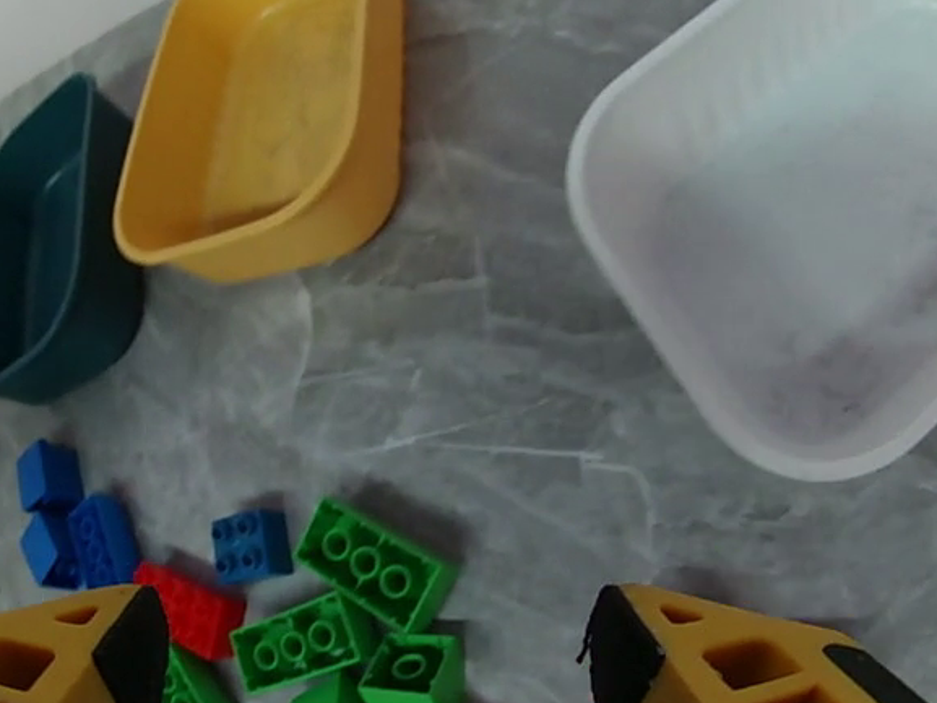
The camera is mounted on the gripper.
To place the yellow tub at (x=262, y=168) at the red lego at (x=202, y=612), would a person move it down or up in the picture?
down
Hey, is the white container at (x=785, y=184) at most 40 cm away from the gripper's fingertips if you measure in a straight line? Answer yes or no.
Yes
Which side of the image would the yellow tub at (x=262, y=168) move toward on its way to the white container at (x=785, y=184), the left or the right?
right
